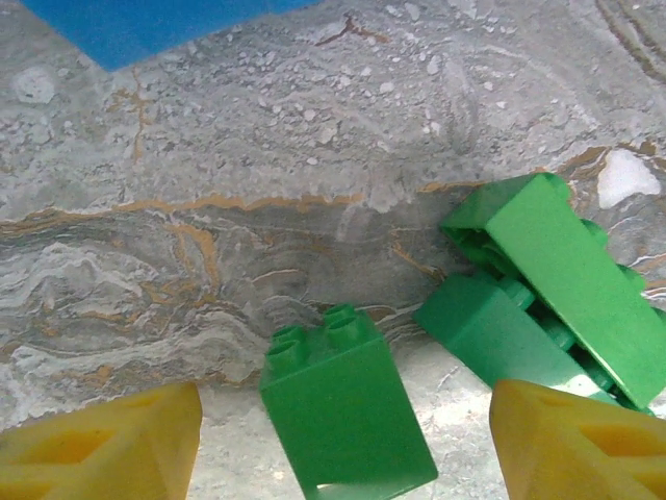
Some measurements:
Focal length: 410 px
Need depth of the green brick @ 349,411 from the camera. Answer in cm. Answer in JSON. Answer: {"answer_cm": 9.4}
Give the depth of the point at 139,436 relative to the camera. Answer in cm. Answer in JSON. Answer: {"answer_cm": 6.8}
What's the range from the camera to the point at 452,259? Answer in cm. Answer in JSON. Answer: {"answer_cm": 12.7}
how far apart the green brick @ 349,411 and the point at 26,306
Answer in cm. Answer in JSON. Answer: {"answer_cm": 9.8}
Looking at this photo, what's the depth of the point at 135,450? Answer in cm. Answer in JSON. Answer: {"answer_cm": 6.6}
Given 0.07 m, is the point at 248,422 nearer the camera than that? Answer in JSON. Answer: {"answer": false}
